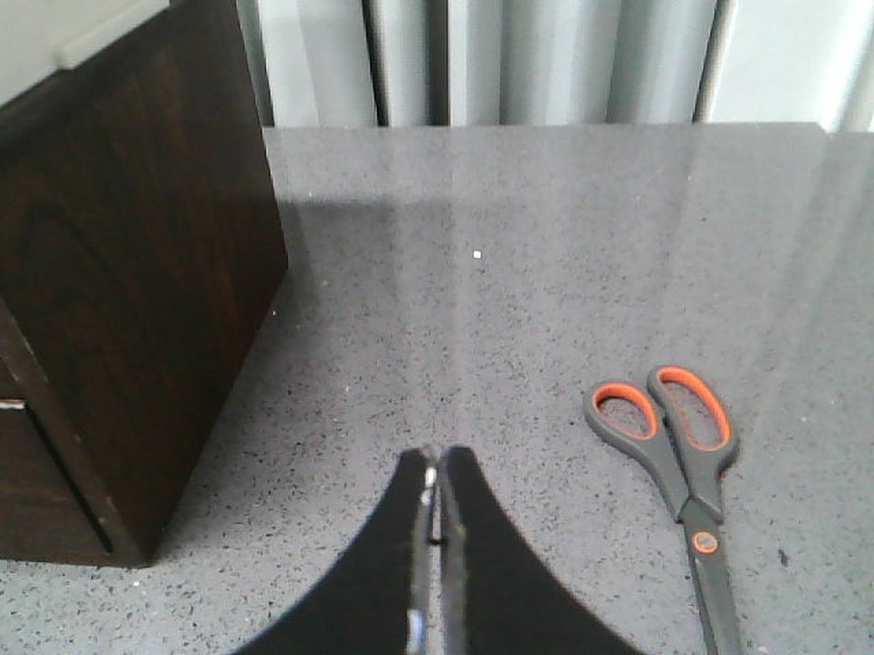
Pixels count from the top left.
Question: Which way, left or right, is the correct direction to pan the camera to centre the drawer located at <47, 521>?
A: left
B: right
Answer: A

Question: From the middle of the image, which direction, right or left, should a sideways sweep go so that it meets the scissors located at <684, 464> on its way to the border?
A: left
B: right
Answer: B

